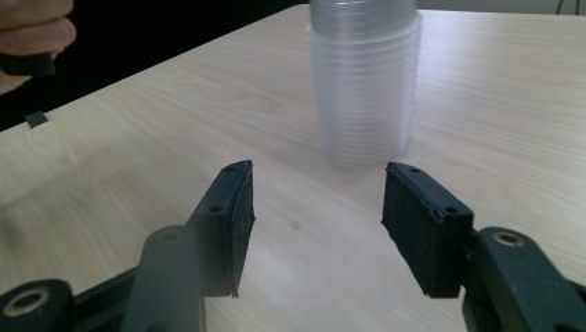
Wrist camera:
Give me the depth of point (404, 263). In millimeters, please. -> Close to 160 mm.
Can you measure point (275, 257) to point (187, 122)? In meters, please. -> roughly 0.203 m
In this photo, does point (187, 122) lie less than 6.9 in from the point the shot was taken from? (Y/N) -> N.
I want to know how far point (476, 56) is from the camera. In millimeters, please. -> Roughly 329 mm.
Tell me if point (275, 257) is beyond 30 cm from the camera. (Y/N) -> N.
